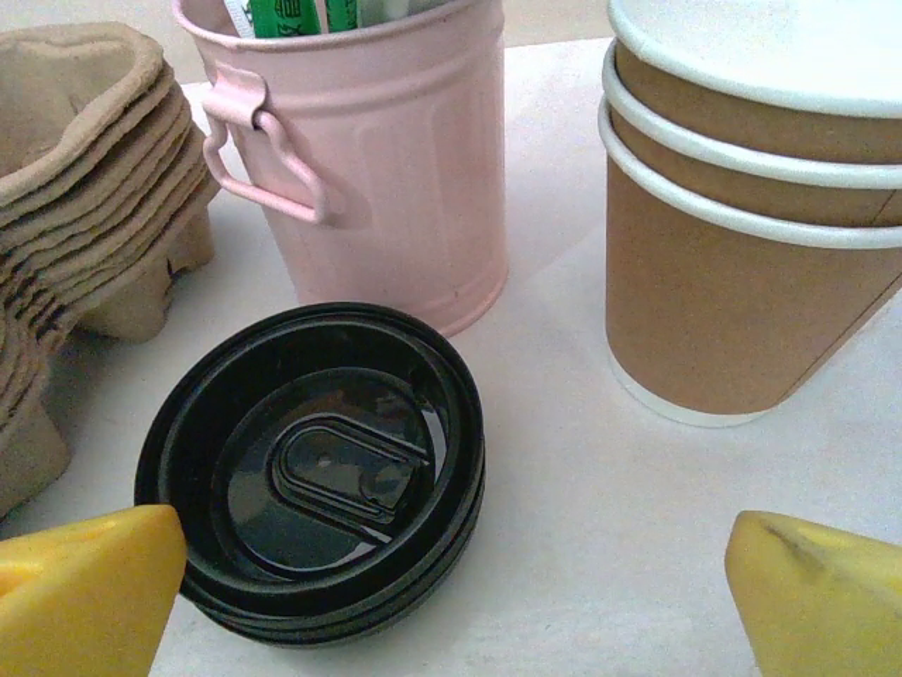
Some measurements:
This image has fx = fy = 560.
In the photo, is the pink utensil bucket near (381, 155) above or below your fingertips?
Above.
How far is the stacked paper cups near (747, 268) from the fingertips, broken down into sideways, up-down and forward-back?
0.062 m right, then 0.033 m up, then 0.043 m forward.
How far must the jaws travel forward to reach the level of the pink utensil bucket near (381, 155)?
0.086 m.
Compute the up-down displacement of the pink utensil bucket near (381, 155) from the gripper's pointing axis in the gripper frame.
0.049 m up.
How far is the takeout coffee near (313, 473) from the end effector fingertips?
0.071 m.
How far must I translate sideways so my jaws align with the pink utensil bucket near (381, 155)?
0.020 m left.
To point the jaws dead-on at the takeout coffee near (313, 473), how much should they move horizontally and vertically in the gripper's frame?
0.039 m left, then 0.030 m down.
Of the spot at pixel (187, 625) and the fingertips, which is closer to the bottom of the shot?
The spot at pixel (187, 625).
